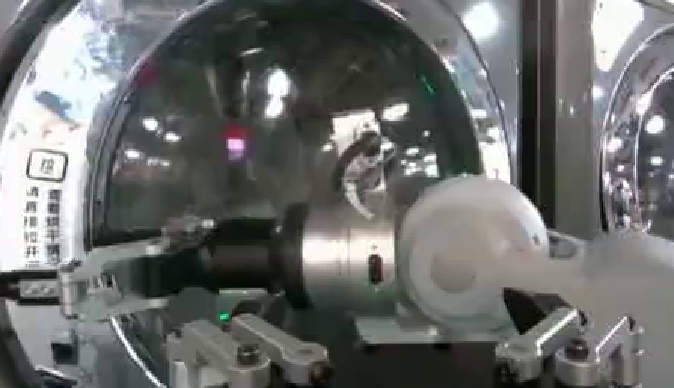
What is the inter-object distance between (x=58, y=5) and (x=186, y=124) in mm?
132

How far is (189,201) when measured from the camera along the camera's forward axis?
0.466 metres

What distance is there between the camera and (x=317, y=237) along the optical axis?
11.02 inches

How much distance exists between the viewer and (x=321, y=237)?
0.280 meters

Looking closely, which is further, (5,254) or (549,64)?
(549,64)

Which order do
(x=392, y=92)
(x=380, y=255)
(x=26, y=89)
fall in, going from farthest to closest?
1. (x=392, y=92)
2. (x=26, y=89)
3. (x=380, y=255)

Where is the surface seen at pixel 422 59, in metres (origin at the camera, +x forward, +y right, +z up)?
(0.551, 0.097, 0.151)

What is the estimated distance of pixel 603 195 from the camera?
69.2cm

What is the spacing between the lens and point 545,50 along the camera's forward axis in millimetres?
686

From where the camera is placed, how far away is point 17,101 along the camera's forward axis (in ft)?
1.245

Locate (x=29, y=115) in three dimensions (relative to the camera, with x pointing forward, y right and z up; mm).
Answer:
(381, -224, 58)

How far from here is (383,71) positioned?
0.552 metres

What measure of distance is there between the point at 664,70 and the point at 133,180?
2.711ft

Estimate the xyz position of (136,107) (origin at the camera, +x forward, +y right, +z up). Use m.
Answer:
(0.431, -0.168, 0.072)

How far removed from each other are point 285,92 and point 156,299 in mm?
281

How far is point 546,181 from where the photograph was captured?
0.681 metres

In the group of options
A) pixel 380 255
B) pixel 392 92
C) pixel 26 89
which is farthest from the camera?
pixel 392 92

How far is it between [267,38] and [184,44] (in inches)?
3.31

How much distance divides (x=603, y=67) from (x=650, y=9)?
0.176 meters

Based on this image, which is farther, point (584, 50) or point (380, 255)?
point (584, 50)

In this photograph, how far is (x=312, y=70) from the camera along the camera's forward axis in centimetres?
52.4

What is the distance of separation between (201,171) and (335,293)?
0.242 metres

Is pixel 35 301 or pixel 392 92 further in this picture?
pixel 392 92
